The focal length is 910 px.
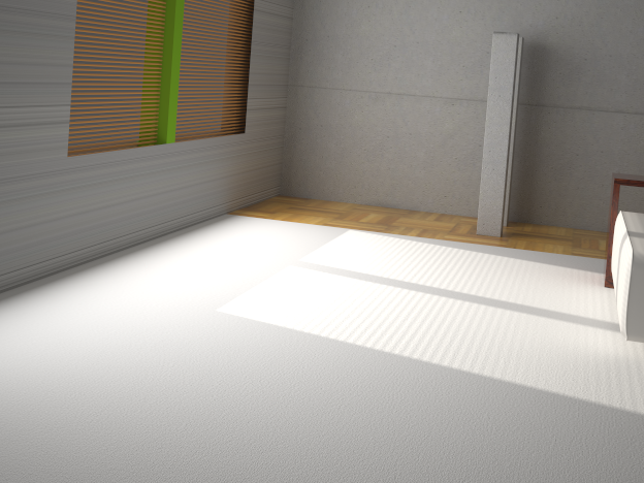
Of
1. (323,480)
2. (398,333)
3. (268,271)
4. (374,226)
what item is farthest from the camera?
(374,226)

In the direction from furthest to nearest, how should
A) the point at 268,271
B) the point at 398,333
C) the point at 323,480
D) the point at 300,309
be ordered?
the point at 268,271 > the point at 300,309 > the point at 398,333 > the point at 323,480

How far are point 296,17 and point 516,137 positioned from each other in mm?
2416

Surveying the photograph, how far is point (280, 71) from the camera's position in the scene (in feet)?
28.1

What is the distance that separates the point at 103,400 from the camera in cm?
351

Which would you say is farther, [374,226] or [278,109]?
[278,109]

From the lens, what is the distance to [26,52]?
4.70 metres

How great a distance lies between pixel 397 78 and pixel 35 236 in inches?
173

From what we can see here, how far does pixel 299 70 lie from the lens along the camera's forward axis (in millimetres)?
8780

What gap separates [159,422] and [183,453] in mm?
270

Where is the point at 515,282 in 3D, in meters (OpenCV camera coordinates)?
(1.25, 0.26, 5.93)

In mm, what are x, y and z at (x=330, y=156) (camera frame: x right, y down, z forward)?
(85, -823, 8828)

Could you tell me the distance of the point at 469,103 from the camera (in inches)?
330

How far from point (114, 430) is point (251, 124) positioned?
5.04 meters

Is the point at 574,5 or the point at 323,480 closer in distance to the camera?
the point at 323,480

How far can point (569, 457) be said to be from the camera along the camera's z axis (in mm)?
3271

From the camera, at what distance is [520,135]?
326 inches

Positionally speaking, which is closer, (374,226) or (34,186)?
(34,186)

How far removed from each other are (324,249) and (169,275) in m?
1.41

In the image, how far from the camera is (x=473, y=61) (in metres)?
8.30

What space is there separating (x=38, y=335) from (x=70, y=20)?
1.85 meters

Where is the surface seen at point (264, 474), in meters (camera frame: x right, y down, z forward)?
(-0.18, 0.72, 3.00)

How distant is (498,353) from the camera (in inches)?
173
